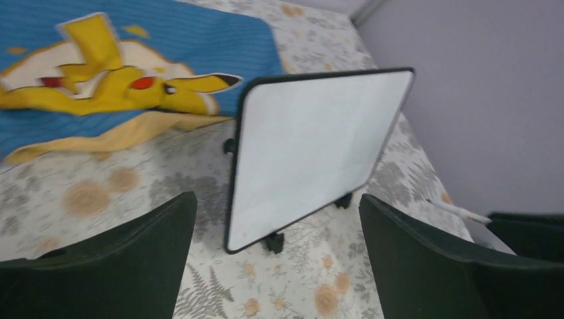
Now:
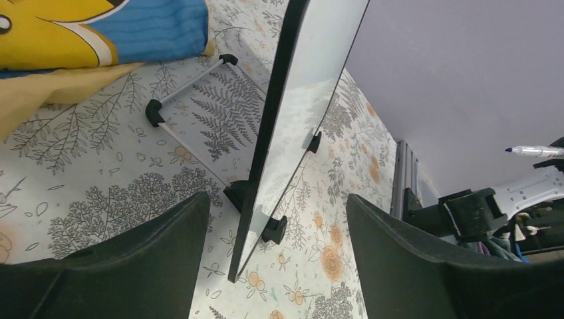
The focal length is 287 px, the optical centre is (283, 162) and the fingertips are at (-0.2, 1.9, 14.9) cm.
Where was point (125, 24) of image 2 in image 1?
[229, 96]
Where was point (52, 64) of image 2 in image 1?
[185, 110]
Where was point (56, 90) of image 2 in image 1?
[180, 120]
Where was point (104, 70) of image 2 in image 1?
[209, 117]
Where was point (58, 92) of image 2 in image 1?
[181, 121]
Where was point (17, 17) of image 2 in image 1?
[180, 88]
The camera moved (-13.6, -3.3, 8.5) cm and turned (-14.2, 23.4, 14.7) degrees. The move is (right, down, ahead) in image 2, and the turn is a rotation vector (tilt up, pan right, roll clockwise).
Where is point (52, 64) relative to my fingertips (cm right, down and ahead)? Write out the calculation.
Same point in image 1: (185, 110)
Lens distortion: small
With the camera's turn undone = (185, 110) rotated by (14.2, -23.4, -14.7) degrees = (-21, 60)
Disparity in x = -21 - 52 = -73 px
Pixels from centre = -21 - 283 = -304 px
Depth = (focal length * move right - pixels from centre * move ahead) / disparity = (287 * (-13.6) - (-304) * 8.5) / (-73) = (-3903.2 - (-2584)) / (-73) = -1319.2 / (-73) = 18.1 cm
Right of the camera ≈ -14.8 cm
Down from the camera ≈ -6.3 cm
Offset = (right, down, depth) - fingertips = (-14.8, -6.3, 18.1) - (-0.2, 1.9, 14.9) = (-14.6, -8.2, 3.2) cm
Between the fingers? no
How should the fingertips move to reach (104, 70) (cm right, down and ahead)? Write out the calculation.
Same point in image 1: (209, 117)
Lens distortion: small
With the camera's turn undone = (209, 117) rotated by (14.2, -23.4, -14.7) degrees = (24, 64)
Disparity in x = 24 - 104 = -80 px
Pixels from centre = 24 - 283 = -259 px
Depth = (focal length * move right - pixels from centre * move ahead) / disparity = (287 * (-13.6) - (-259) * 8.5) / (-80) = (-3903.2 - (-2201.5)) / (-80) = -1701.7 / (-80) = 21.3 cm
Right of the camera ≈ -13.5 cm
Down from the camera ≈ -6.9 cm
Offset = (right, down, depth) - fingertips = (-13.5, -6.9, 21.3) - (-0.2, 1.9, 14.9) = (-13.3, -8.8, 6.4) cm
Between the fingers? no
